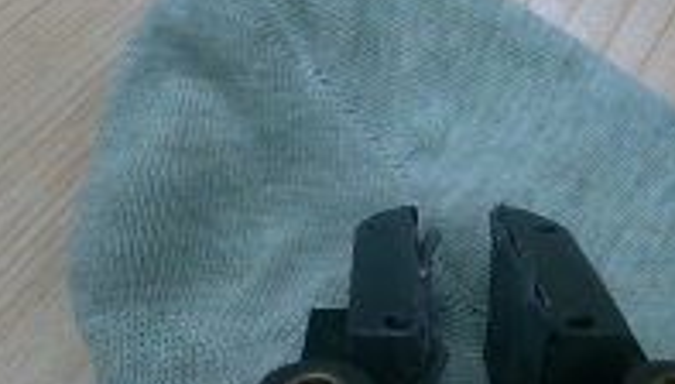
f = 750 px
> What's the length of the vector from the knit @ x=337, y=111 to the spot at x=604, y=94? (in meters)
Approximately 0.042 m
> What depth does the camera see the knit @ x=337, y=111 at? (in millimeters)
Approximately 112 mm
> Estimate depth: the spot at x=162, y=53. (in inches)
Approximately 4.4 in
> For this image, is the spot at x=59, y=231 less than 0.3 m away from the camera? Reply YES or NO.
YES
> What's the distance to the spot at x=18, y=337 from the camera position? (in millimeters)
Approximately 122 mm
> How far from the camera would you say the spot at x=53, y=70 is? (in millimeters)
Approximately 143 mm
